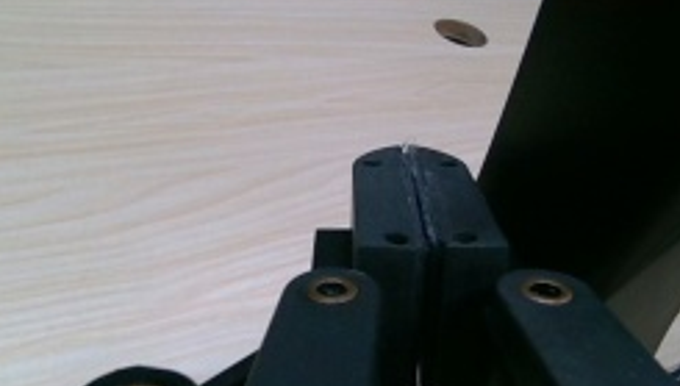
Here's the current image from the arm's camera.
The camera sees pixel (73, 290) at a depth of 10.4 inches.
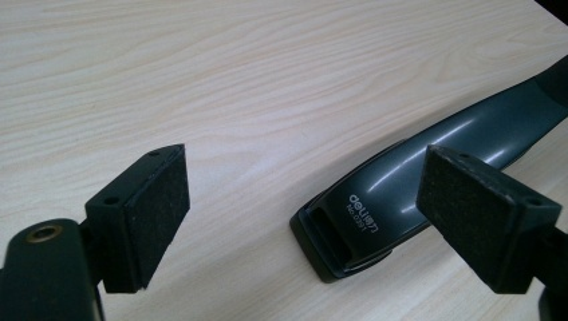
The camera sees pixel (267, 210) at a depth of 7.3 inches.
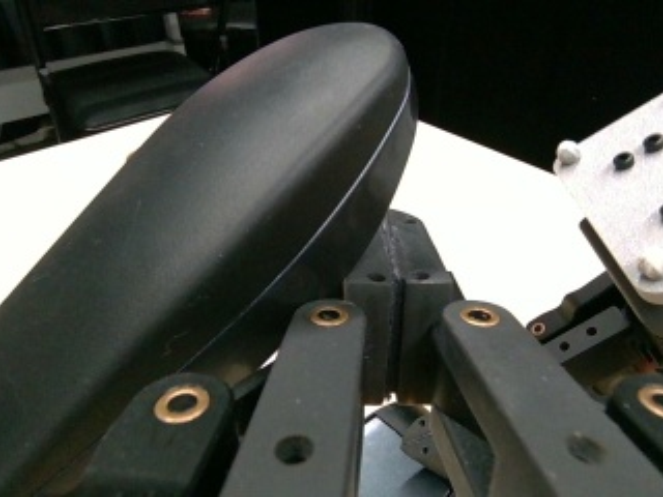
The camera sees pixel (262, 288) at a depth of 2.9 inches.
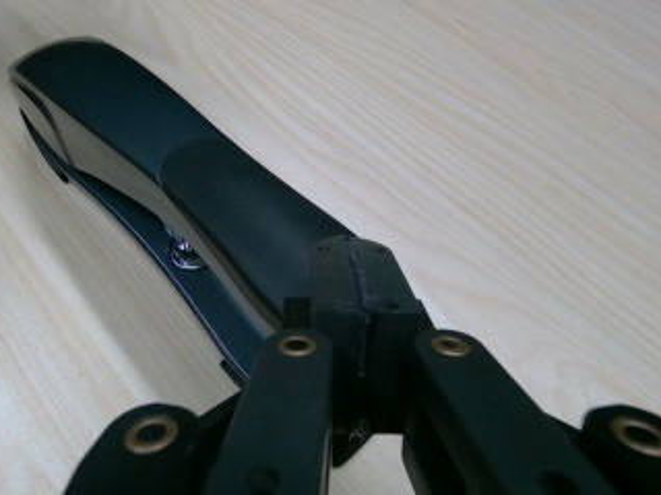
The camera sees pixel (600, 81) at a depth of 12.6 inches.
